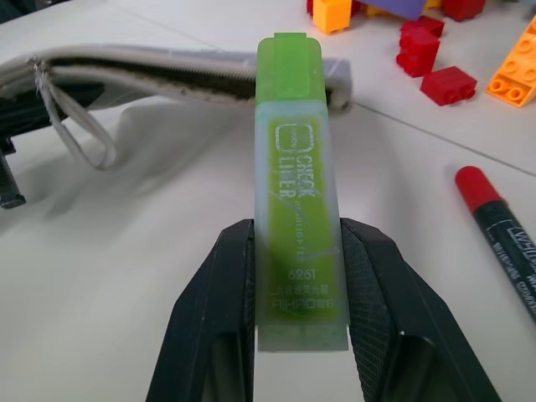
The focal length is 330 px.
width across the highlighter at pixel (295, 193) (millimeters) = 22
